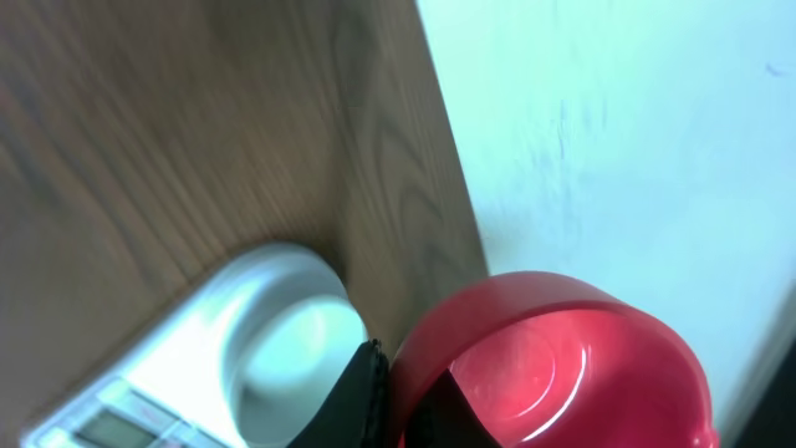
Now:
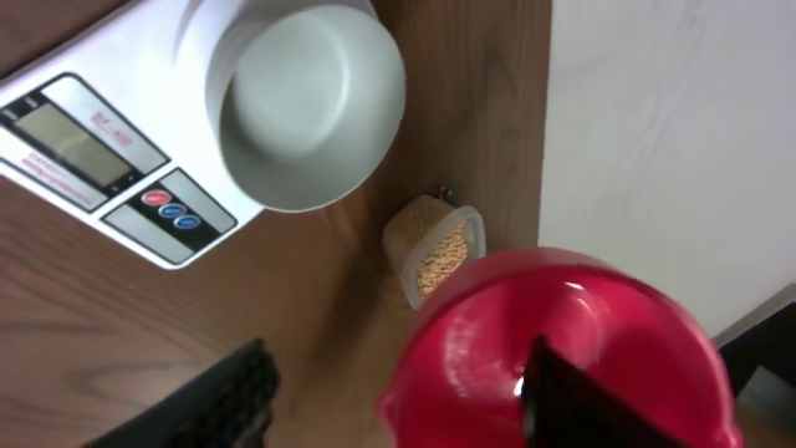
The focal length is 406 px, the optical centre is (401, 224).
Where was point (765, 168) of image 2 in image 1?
[666, 306]
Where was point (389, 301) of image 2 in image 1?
out of view
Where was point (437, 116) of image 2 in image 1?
[400, 312]
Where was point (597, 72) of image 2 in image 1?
[520, 247]
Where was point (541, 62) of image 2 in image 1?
[476, 244]
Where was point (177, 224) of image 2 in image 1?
out of view
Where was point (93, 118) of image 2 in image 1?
[142, 413]
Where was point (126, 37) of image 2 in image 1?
[168, 352]
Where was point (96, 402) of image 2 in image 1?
out of view
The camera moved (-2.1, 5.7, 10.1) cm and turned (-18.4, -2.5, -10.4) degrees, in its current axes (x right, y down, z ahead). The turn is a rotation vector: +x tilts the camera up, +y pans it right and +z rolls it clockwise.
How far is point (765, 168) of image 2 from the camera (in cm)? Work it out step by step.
In image 1: (666, 306)
Lens distortion: small
Without the rotation = (666, 306) rotated by (18.4, 2.5, 10.4) degrees = (676, 224)
Disparity in x = 676 - 765 = -89 px
Pixels from centre = 676 - 401 = 275 px
Depth = (focal length × move right - pixels from centre × move ahead) / disparity = (406 × (-2.1) - 275 × 10.1) / (-89) = (-852.6 - 2777.5) / (-89) = -3630.1 / (-89) = 40.8 cm
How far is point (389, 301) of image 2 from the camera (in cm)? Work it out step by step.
In image 1: out of view, so can't triangulate
Estimated depth ≈ 59.4 cm
